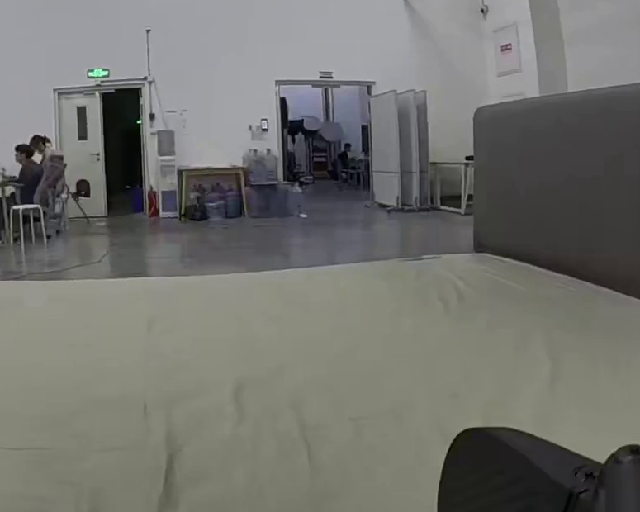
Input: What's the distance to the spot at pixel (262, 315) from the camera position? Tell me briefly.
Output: Its depth is about 1.0m.
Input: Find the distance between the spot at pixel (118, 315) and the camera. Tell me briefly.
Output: It's 1.0m away.
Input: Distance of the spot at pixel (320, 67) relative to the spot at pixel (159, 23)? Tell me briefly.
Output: I'd say 2.8m.
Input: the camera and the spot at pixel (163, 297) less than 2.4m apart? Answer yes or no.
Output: Yes
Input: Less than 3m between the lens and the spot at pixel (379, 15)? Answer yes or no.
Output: No
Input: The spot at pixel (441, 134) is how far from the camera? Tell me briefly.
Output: Depth: 8.4m.
